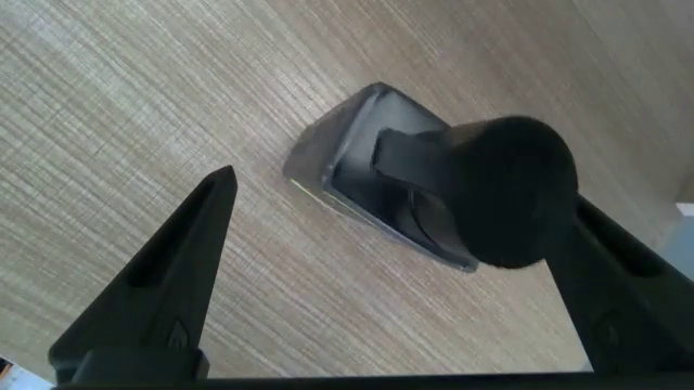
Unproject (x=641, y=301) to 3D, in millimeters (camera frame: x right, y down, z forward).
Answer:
(62, 23, 73)

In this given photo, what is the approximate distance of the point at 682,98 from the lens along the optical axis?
0.258 meters

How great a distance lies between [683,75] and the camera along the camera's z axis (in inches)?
10.18

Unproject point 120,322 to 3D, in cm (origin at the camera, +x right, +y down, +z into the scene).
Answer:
(-4.4, 2.5, 6.8)

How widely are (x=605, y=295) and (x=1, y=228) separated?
0.223m

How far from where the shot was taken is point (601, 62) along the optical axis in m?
0.239

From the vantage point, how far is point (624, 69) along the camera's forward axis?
244mm

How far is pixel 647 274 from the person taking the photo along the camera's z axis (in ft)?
0.265

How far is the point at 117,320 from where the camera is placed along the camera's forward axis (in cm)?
6.8

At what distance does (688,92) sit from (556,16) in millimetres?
126

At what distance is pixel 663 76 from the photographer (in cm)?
25.3

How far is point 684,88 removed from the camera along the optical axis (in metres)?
0.259

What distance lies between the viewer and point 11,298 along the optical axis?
0.518ft

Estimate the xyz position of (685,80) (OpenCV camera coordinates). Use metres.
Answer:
(0.251, -0.082, 0.259)
